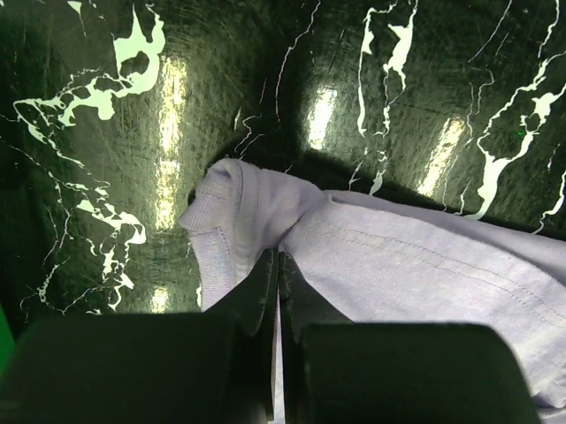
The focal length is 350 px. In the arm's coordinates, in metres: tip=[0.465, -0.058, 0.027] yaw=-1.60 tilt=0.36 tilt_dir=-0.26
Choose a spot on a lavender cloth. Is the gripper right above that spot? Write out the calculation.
Lavender cloth: at (386, 261)
Going straight down, the gripper lands at: (277, 242)
Error right in the picture ≈ 0.049 m
Error up in the picture ≈ -0.005 m
Picture right, in the arm's axes = (cos(yaw), sin(yaw)) = (cos(-1.60), sin(-1.60)) = (-0.029, -1.000)
Picture up, in the arm's axes = (-sin(yaw), cos(yaw)) = (1.000, -0.029)
Move = error right × picture right + error up × picture up = 0.049 × (-0.029, -1.000) + (-0.005) × (1.000, -0.029) = (-0.006, -0.049) m
New position = tip + move = (0.465, -0.058) + (-0.006, -0.049) = (0.459, -0.107) m
Distance to move = √((-0.006)² + (-0.049)²) = 0.049 m
Lined up (within 0.02 m)? 0.049 ≥ 0.02, so no
